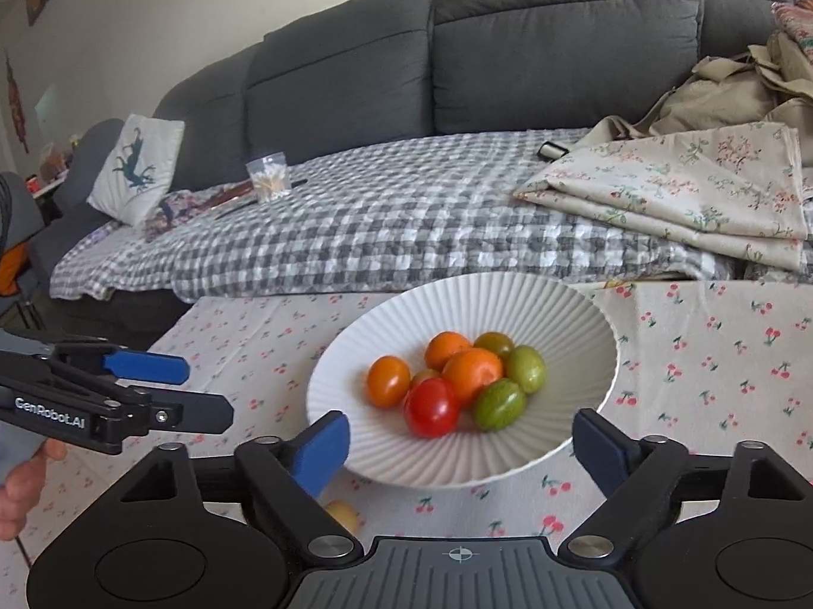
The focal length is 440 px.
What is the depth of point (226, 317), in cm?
51.5
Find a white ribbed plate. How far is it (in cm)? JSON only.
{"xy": [545, 314], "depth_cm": 33.3}
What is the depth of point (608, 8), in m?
0.68
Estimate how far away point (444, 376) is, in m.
0.29
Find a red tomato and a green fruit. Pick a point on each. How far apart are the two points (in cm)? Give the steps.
Red tomato: pixel (432, 410), depth ≈ 25.9 cm
Green fruit: pixel (502, 402), depth ≈ 25.9 cm
Offset in the image plane ≈ 4.2 cm
Depth offset = 25.9 - 25.9 = 0.0 cm
Distance = sqrt(offset in the image plane^2 + depth offset^2) = sqrt(4.2^2 + 0.0^2) = 4.2 cm
